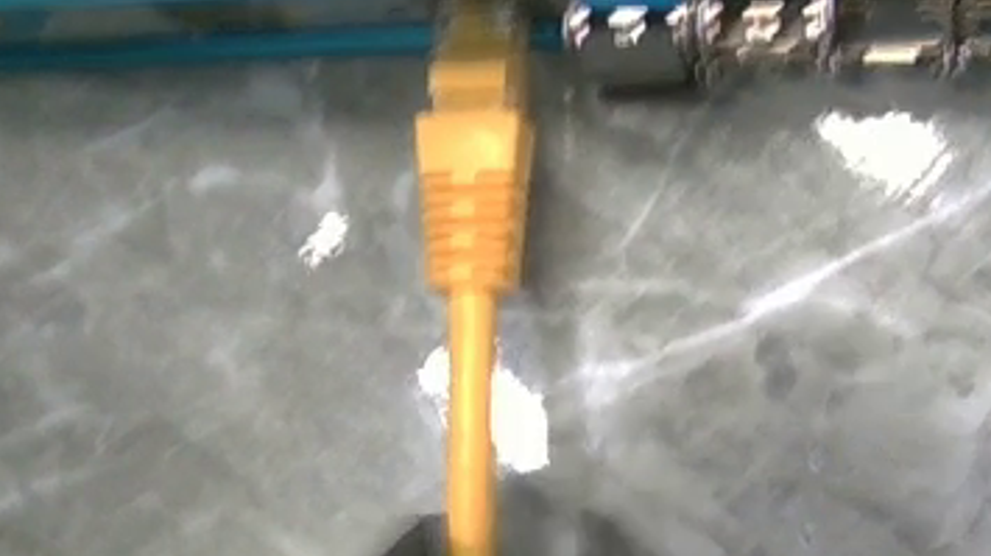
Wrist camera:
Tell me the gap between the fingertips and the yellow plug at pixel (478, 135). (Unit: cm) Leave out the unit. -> 5.4
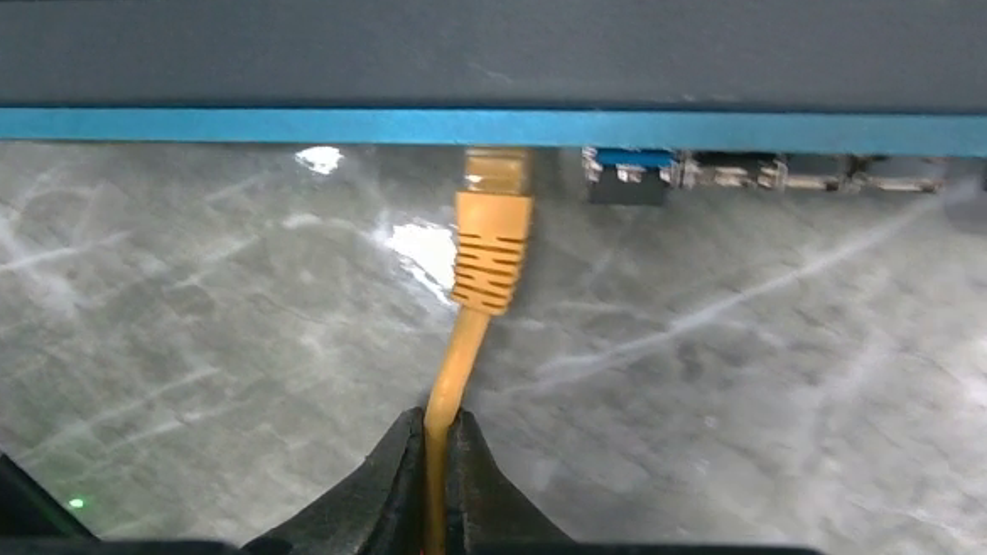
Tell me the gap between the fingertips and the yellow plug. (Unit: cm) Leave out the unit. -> 5.2
